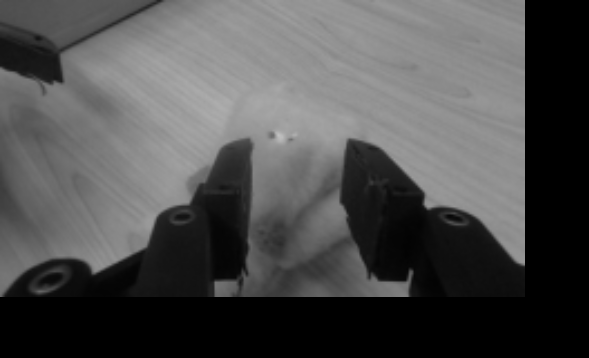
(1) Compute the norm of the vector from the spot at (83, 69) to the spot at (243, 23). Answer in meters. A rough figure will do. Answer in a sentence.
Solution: The distance of the spot at (83, 69) from the spot at (243, 23) is about 0.14 metres.
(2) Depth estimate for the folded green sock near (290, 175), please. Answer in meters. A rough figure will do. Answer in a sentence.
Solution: The distance between the camera and the folded green sock near (290, 175) comes out to 0.12 metres.
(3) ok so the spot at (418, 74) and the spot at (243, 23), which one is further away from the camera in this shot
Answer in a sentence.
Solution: In this photo, of the spot at (418, 74) and the spot at (243, 23), the more distant one is the spot at (243, 23).
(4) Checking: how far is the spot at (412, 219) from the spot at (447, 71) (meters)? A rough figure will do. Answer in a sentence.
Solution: A straight line from the spot at (412, 219) to the spot at (447, 71) would be 0.21 metres long.
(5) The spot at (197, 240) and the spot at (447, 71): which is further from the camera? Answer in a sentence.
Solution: Ranking the spot at (197, 240) and the spot at (447, 71) by depth, the farther comes out as the spot at (447, 71).
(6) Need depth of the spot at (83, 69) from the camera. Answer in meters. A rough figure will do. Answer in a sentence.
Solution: The camera sees the spot at (83, 69) at a depth of 0.25 metres.
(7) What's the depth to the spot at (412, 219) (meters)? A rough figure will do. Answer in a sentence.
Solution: The range from the camera to the spot at (412, 219) is 0.07 metres.
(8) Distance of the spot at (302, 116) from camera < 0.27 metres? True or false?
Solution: true
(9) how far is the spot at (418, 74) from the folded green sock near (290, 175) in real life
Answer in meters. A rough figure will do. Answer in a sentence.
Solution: A string stretched from the folded green sock near (290, 175) to the spot at (418, 74) would measure 0.17 metres.
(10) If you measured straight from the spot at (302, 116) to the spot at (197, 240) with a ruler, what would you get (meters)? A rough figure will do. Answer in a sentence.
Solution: A string stretched from the spot at (302, 116) to the spot at (197, 240) would measure 0.09 metres.
